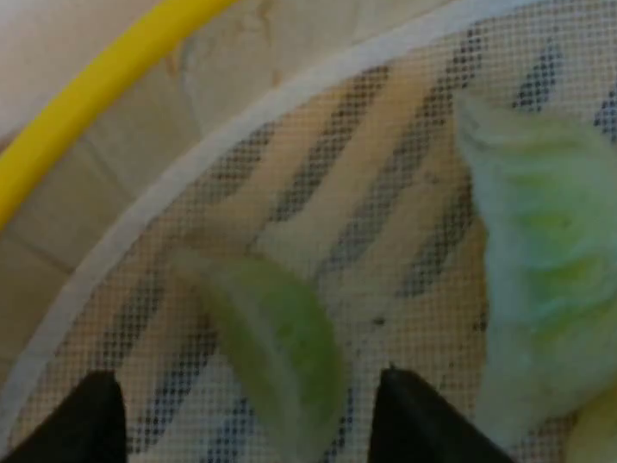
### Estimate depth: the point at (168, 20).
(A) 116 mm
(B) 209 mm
A

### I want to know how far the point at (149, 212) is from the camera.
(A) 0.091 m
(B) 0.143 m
B

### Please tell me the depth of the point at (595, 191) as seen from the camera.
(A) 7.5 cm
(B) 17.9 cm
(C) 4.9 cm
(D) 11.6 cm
D

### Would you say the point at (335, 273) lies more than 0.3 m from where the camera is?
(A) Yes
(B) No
B

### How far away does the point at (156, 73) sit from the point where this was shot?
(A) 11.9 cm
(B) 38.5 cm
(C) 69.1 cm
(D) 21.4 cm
A

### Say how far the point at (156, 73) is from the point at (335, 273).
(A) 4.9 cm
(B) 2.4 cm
A

